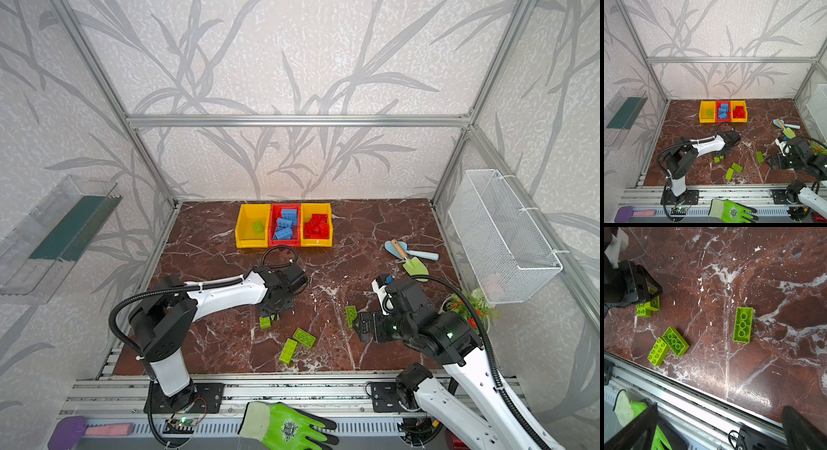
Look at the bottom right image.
In camera coordinates, the metal rail seen at <690, 393> has a depth of 0.310 m.
In this image, the spot at <716, 303> is behind the spot at <760, 357> by roughly 0.038 m.
Comparing the spot at <671, 434> with the spot at <607, 378>, the object at greater depth is the spot at <607, 378>.
The spot at <736, 236> is at a depth of 0.279 m.
The range from the camera to the spot at <810, 259> is 0.228 m.
The spot at <730, 389> has a depth from the camera of 0.270 m.
